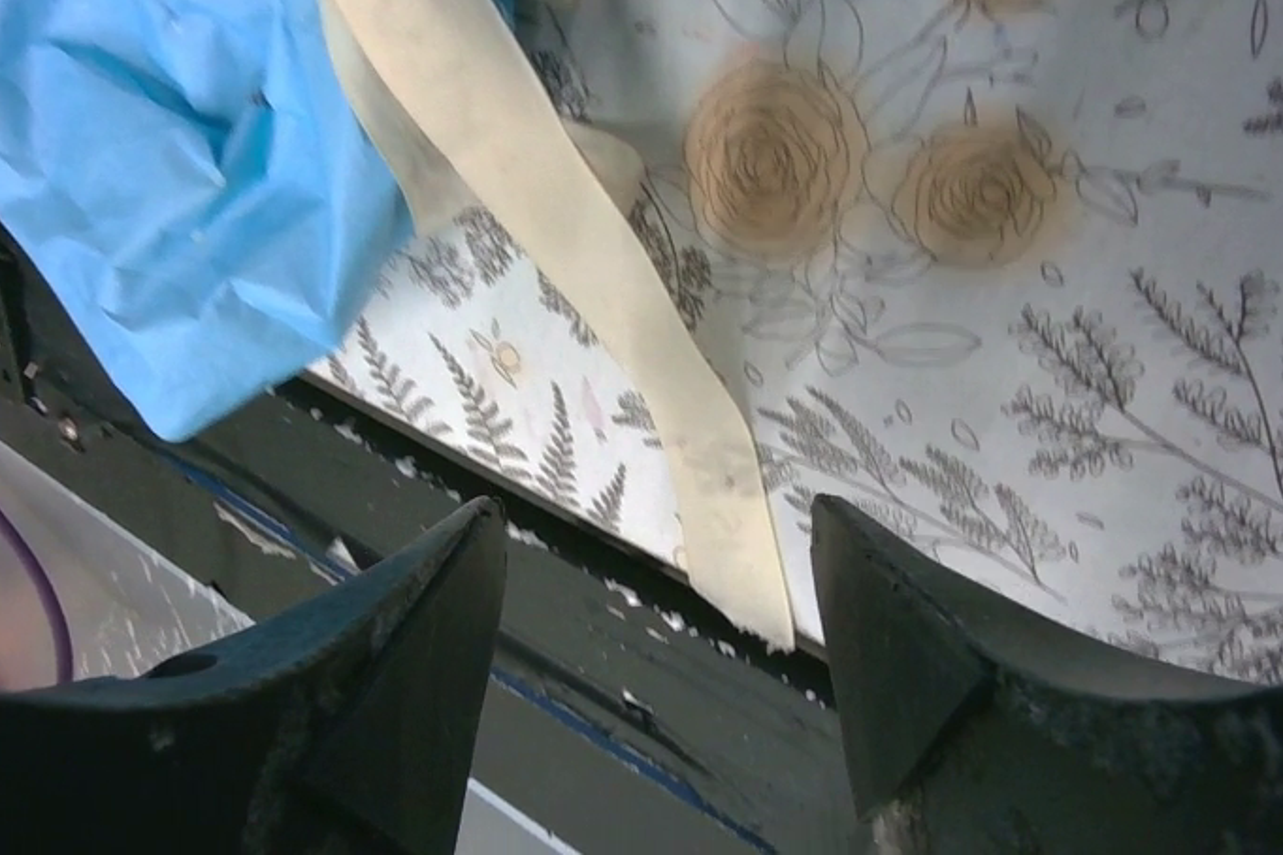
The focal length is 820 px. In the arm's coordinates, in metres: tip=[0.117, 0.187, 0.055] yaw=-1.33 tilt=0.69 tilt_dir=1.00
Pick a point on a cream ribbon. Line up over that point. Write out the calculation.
Cream ribbon: at (434, 72)
Spot straight below the gripper: (766, 418)
Offset right in the image ≈ -0.041 m
Offset up in the image ≈ 0.075 m
Image right, in the arm's axes = (cos(yaw), sin(yaw)) = (cos(-1.33), sin(-1.33)) = (0.238, -0.971)
Image up, in the arm's axes = (-sin(yaw), cos(yaw)) = (0.971, 0.238)
Move = offset right · image right + offset up · image up = -0.041 · (0.238, -0.971) + 0.075 · (0.971, 0.238) = (0.063, 0.058) m
New position = tip + move = (0.117, 0.187) + (0.063, 0.058) = (0.180, 0.245) m
Distance to move = √(0.063² + 0.058²) = 0.086 m
Lined up to begin with (within 0.02 m)? 0.086 ≥ 0.02, so no
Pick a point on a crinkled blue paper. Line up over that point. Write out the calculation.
Crinkled blue paper: at (185, 181)
Spot straight below the gripper: (766, 418)
Offset right in the image ≈ -0.107 m
Offset up in the image ≈ 0.055 m
Image right, in the arm's axes = (cos(yaw), sin(yaw)) = (cos(-1.33), sin(-1.33)) = (0.238, -0.971)
Image up, in the arm's axes = (-sin(yaw), cos(yaw)) = (0.971, 0.238)
Move = offset right · image right + offset up · image up = -0.107 · (0.238, -0.971) + 0.055 · (0.971, 0.238) = (0.028, 0.117) m
New position = tip + move = (0.117, 0.187) + (0.028, 0.117) = (0.145, 0.304) m
Distance to move = √(0.028² + 0.117²) = 0.120 m
Lined up to begin with (within 0.02 m)? 0.120 ≥ 0.02, so no
